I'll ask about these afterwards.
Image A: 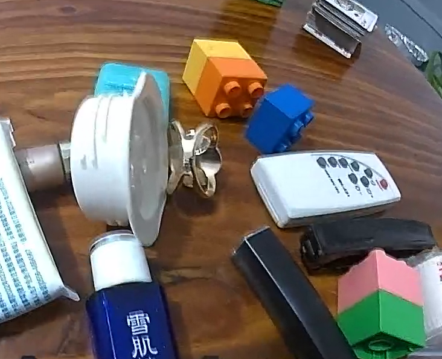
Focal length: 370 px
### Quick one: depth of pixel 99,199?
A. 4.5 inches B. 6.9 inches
A

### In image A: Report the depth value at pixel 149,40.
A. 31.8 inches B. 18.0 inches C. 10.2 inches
C

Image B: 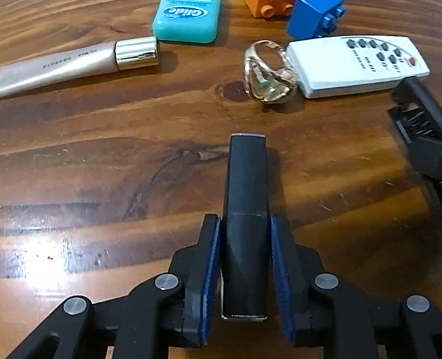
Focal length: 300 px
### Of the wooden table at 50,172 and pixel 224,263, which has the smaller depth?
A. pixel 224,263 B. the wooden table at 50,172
A

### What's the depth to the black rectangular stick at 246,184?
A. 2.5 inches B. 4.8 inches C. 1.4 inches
B

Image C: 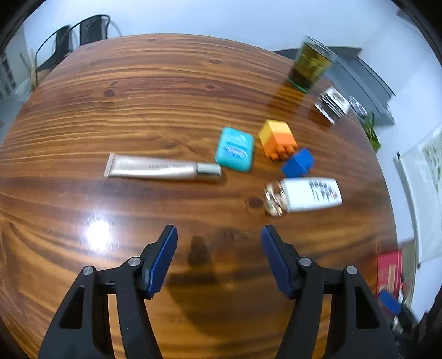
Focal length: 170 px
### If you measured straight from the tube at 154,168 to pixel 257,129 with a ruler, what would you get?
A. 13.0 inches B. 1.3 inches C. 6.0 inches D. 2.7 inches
C

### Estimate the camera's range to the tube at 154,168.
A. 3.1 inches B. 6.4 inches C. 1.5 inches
B

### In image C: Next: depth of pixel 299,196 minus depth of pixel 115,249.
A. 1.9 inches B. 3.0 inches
A

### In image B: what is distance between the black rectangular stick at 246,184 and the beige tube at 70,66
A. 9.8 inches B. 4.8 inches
B

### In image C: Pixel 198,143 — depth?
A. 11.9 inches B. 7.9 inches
B

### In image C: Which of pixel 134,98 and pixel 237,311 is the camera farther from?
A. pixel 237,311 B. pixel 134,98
B

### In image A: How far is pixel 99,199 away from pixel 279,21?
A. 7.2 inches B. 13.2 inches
B

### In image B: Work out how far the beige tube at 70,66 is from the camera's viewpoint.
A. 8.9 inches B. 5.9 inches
B

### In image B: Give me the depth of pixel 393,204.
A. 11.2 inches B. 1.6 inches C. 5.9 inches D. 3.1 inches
C

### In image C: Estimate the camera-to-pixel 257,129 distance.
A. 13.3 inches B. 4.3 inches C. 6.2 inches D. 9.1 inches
D

